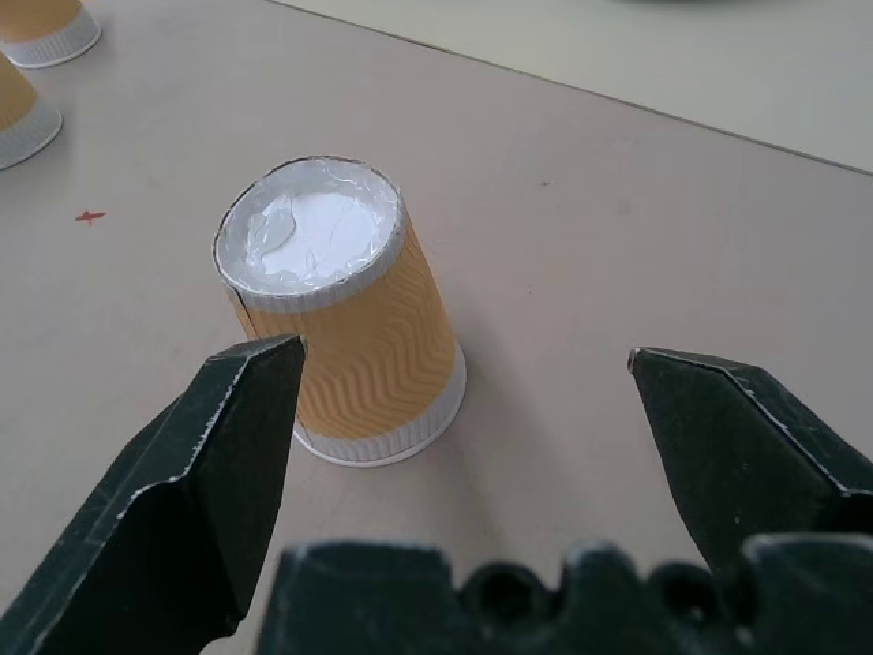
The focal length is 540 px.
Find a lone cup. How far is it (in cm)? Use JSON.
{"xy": [341, 321], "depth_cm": 14.4}
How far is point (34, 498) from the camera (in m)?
0.197
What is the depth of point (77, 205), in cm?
30.2
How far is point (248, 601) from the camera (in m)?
0.069
